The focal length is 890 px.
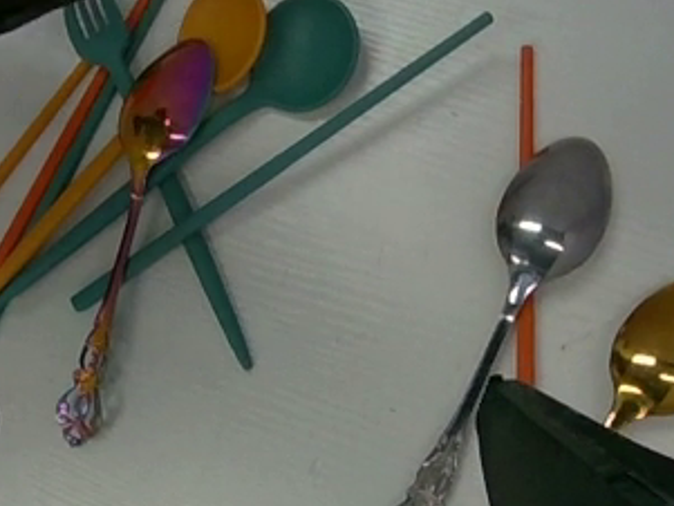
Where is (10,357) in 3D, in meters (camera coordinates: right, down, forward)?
(-0.133, 0.043, 0.346)

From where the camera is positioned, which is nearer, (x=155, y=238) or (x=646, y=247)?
(x=646, y=247)

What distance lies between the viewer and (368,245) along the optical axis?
327mm

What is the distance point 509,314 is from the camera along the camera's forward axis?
31.1 centimetres

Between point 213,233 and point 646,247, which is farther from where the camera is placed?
point 213,233

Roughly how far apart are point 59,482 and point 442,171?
0.628 feet

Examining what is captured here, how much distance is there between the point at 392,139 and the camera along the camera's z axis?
328 millimetres

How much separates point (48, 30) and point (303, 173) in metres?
0.12

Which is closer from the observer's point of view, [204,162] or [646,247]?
[646,247]

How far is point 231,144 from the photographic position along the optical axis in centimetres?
33.8

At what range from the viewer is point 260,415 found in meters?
0.33

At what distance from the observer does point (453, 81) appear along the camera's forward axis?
1.071 ft

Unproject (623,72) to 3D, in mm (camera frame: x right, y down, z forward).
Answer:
(97, -62, 317)

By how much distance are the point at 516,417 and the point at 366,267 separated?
0.647 feet

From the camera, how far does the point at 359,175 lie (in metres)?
0.33

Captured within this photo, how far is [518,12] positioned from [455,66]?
0.03 meters

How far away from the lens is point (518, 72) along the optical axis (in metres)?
0.32

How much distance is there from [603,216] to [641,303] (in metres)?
0.03

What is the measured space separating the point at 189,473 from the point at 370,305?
9.4cm

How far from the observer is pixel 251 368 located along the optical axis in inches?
12.99

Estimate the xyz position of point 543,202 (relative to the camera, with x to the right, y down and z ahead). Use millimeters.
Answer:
(68, -17, 306)
